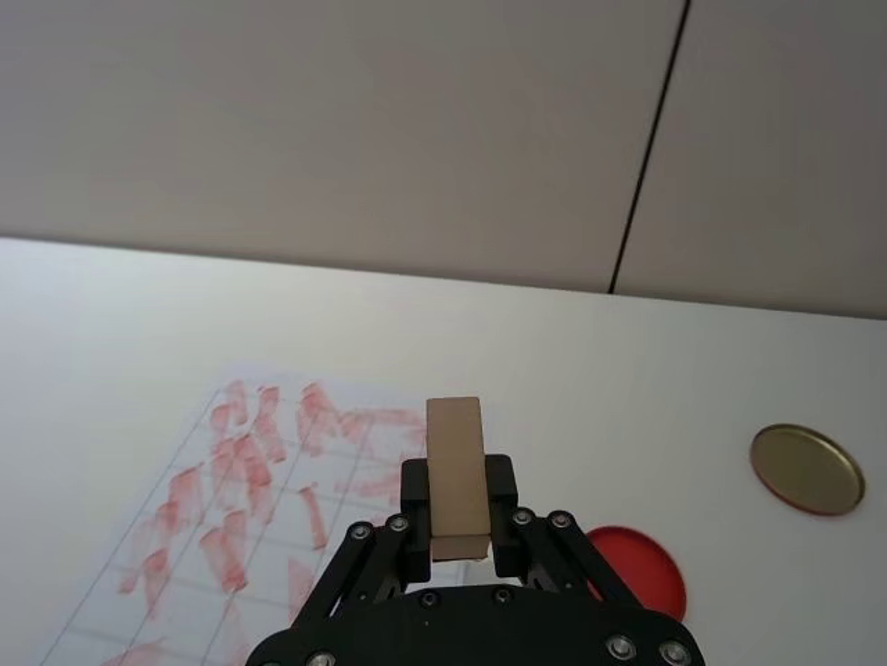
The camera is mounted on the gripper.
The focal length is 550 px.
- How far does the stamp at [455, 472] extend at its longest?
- 0.048 metres.
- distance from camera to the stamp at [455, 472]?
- 0.163 metres.
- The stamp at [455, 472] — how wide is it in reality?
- 0.017 metres.
